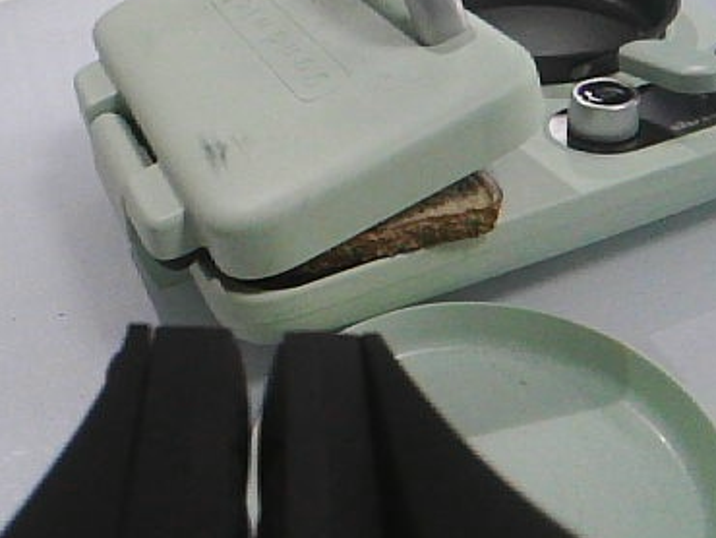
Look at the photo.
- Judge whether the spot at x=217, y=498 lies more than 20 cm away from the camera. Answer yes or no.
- no
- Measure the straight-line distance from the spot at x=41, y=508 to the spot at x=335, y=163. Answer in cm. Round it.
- 32 cm
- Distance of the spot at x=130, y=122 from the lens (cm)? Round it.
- 50 cm
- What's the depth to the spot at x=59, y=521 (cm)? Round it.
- 8 cm
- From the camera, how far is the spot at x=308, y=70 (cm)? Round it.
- 44 cm
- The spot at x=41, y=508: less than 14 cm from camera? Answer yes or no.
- yes
